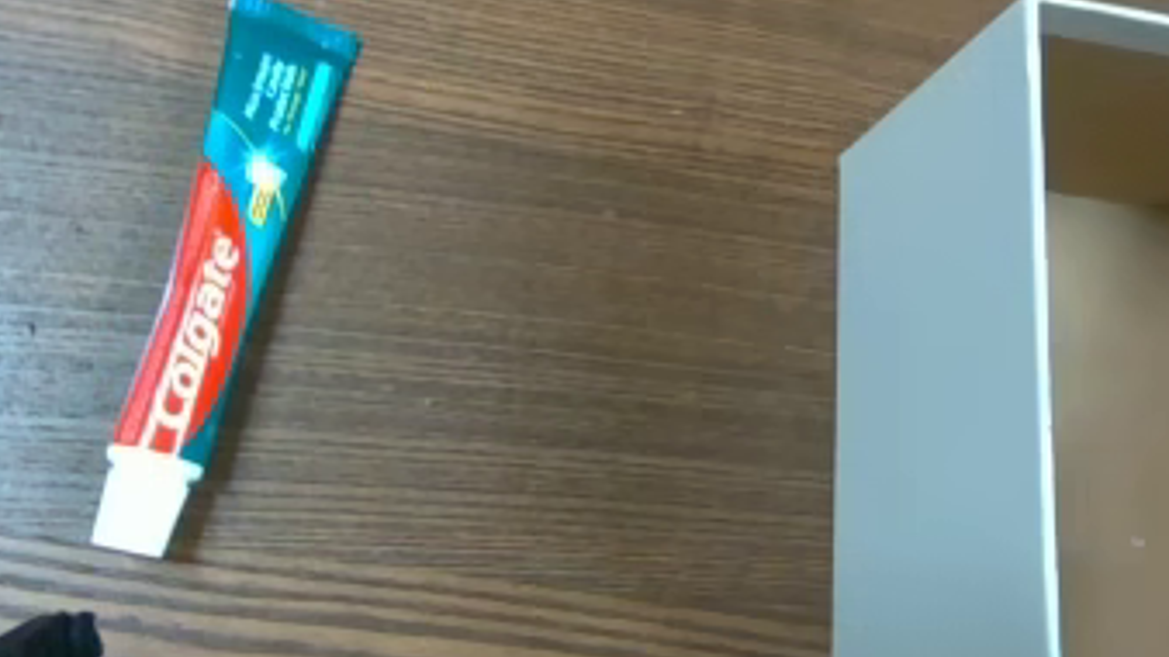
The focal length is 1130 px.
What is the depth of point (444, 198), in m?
0.30
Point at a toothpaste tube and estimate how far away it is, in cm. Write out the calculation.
Location: (288, 53)
Edges: (149, 554), (297, 14)
Apparent size = sqrt((297 - 149)**2 + (554 - 14)**2) = 560 px
Actual size ~ 14.2 cm
Distance = focal length * actual size / apparent size = 1130 * 14.2 / 560 = 28.7 cm
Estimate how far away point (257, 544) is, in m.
0.27
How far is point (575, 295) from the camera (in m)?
0.31
